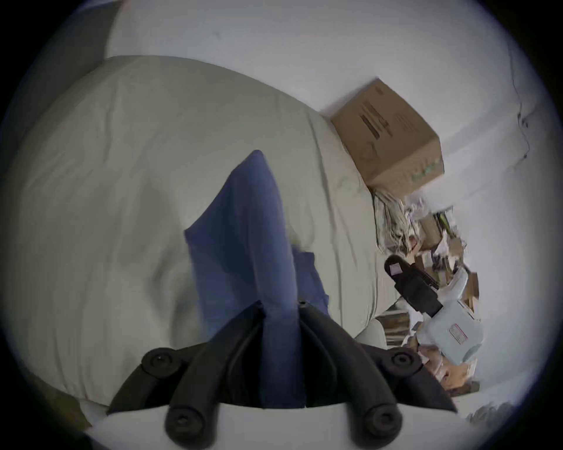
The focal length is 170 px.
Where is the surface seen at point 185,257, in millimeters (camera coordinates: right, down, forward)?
(-149, 49, 228)

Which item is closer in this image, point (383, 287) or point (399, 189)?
point (383, 287)

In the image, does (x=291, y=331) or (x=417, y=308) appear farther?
(x=417, y=308)

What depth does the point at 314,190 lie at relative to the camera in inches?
19.27

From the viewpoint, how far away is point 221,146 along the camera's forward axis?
1.177 ft

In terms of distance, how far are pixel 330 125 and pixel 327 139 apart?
12.57 inches

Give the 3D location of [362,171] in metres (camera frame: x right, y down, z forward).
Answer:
(0.448, -0.305, 0.830)

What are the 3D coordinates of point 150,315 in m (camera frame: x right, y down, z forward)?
(-0.186, 0.128, 0.167)

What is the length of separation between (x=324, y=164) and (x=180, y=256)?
1.898 feet

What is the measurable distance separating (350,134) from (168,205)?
1.05 meters

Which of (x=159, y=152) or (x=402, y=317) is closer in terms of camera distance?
(x=159, y=152)

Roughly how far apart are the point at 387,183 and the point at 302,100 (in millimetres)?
730

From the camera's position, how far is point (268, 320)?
79 mm

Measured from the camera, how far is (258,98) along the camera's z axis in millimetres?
587

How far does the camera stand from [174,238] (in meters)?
0.23

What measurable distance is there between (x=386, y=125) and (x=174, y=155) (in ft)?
3.22

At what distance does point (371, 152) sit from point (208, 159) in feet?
2.75

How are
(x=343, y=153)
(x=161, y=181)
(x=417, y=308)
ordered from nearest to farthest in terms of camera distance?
(x=417, y=308) → (x=161, y=181) → (x=343, y=153)

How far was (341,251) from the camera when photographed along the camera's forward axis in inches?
17.41

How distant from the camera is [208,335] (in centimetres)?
19.8

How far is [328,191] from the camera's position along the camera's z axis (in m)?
0.54

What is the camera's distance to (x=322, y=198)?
19.49 inches

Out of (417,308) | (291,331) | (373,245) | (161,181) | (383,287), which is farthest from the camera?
(373,245)
